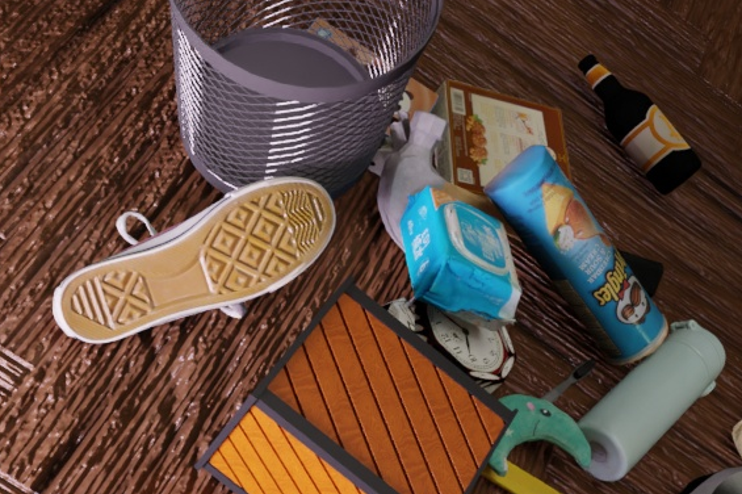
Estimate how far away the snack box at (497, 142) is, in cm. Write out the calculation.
Edges: (434, 154), (567, 154)
True size across the line of sight ≈ 14.0 cm
Size in the image = 567 - 434 = 133 px
Focal length ≈ 1210 px
Distance from the camera = focal length * true size / size in the image = 1210 * 14.0 / 133 = 127.4 cm
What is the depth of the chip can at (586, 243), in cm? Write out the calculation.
Edges: (510, 160), (654, 351)
True size across the line of sight ≈ 23.0 cm
Size in the image = sqrt((654 - 510)^2 + (351 - 160)^2) = 239 px
Distance from the camera = focal length * true size / size in the image = 1210 * 23.0 / 239 = 116.4 cm
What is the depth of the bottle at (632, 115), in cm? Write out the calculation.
Edges: (582, 58), (685, 181)
True size across the line of sight ≈ 18.4 cm
Size in the image = sqrt((685 - 582)^2 + (181 - 58)^2) = 160 px
Distance from the camera = focal length * true size / size in the image = 1210 * 18.4 / 160 = 139.2 cm
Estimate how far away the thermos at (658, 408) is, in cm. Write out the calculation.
Edges: (714, 335), (584, 467)
True size across the line of sight ≈ 18.1 cm
Size in the image = sqrt((714 - 584)^2 + (467 - 335)^2) = 185 px
Distance from the camera = focal length * true size / size in the image = 1210 * 18.1 / 185 = 118.4 cm
